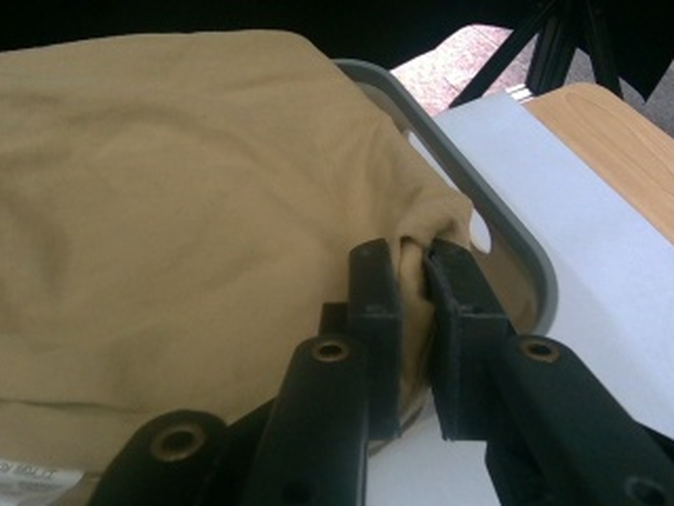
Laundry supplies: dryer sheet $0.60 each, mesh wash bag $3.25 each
<question>How far away from the viewer does the tan garment at (131, 211) sit (mm)?</question>
<answer>179</answer>
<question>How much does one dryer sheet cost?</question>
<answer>$0.60</answer>
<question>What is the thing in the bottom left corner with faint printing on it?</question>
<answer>It is a whitish label or tag next to the fabric.</answer>
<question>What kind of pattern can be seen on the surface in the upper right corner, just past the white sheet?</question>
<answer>It has a light brown wood-grain pattern.</answer>
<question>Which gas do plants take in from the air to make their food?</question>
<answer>Carbon dioxide</answer>
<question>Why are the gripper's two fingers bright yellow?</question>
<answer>The gripper's fingers aren't yellow; they are black.</answer>
